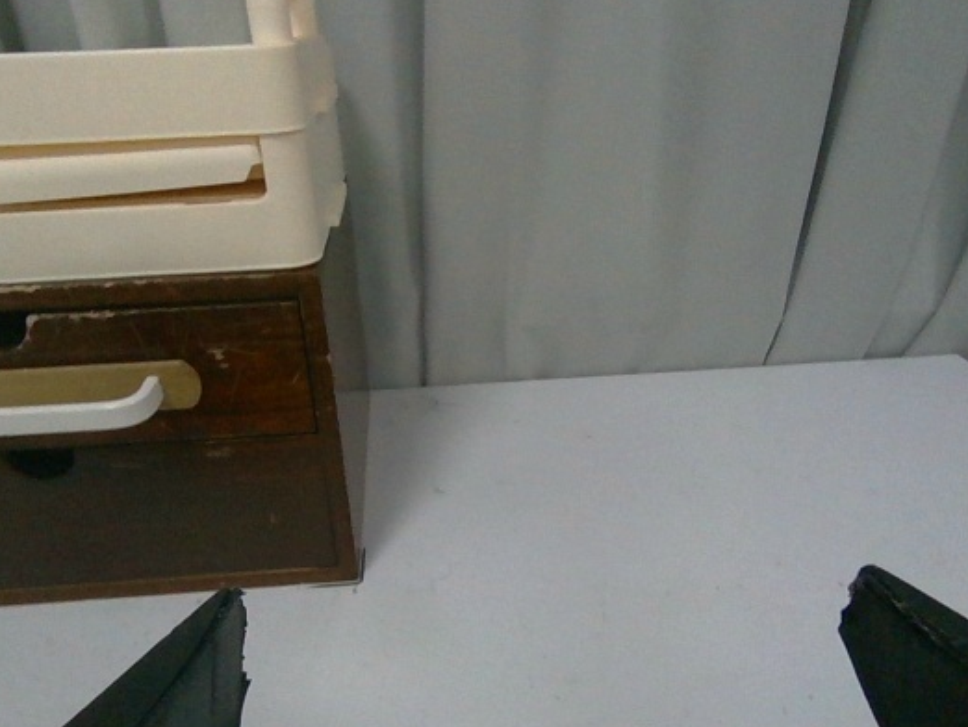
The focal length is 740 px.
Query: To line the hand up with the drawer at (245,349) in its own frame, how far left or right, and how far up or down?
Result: 12.0 cm left; 9.0 cm down
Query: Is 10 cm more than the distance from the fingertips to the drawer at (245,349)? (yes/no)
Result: no
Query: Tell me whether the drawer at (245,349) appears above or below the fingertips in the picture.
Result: above
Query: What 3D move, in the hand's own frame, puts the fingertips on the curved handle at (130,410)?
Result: 17.2 cm left; 10.8 cm down; 24.9 cm forward
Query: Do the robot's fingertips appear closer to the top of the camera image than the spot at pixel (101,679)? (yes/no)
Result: yes
